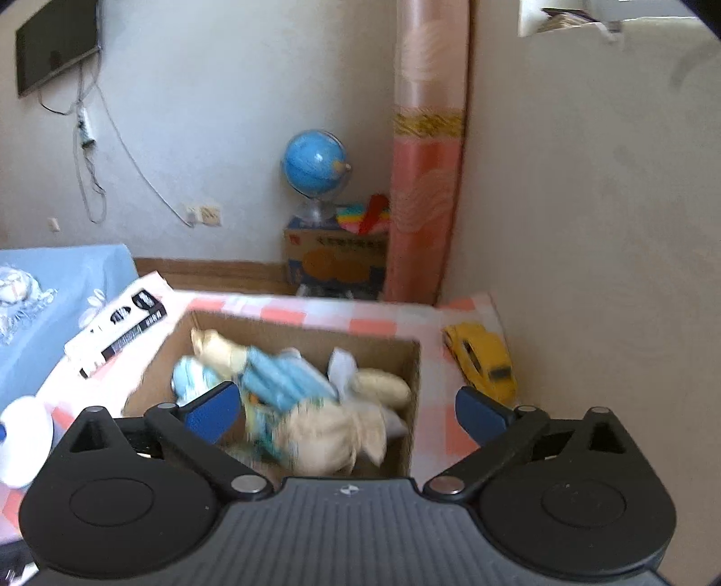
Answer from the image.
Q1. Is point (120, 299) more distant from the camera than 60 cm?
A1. no

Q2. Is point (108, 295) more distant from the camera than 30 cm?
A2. yes

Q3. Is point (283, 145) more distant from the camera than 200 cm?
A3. no

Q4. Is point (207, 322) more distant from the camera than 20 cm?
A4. yes

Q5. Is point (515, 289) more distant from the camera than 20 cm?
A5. yes

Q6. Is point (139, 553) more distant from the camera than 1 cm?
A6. yes

